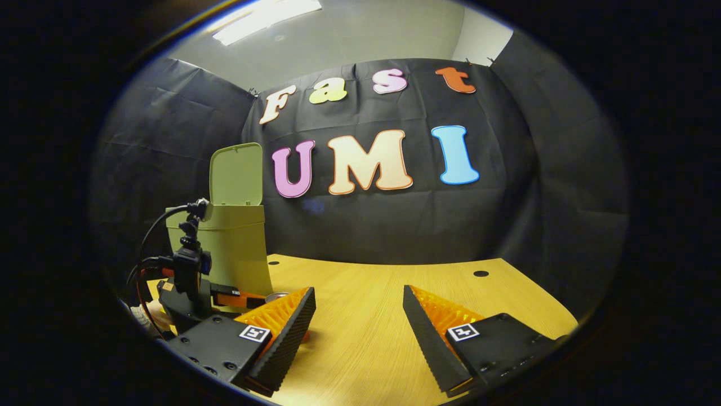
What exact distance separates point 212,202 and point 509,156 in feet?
3.828

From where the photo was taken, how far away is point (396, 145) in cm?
73.1

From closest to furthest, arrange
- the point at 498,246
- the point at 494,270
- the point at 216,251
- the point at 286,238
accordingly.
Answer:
the point at 216,251
the point at 494,270
the point at 498,246
the point at 286,238

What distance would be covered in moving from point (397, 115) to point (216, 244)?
0.872 meters

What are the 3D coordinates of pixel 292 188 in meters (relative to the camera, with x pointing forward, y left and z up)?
(0.914, 0.385, 0.124)

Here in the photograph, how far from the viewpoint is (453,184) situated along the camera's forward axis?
655 mm

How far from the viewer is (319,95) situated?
2.923ft

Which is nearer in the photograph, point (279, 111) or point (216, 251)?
point (216, 251)

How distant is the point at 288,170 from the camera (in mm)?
924

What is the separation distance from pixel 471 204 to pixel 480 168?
0.602ft

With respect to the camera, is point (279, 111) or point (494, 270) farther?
point (279, 111)

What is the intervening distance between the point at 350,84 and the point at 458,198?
94.0 centimetres

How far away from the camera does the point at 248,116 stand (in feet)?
3.554

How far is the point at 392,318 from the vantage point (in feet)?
1.036

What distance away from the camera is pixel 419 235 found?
0.709m

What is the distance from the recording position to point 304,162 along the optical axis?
2.916 feet

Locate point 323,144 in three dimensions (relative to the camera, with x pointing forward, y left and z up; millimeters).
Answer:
(856, 205, 380)

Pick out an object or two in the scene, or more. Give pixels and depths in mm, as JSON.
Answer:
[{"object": "green bin", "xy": [239, 248], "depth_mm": 284}]
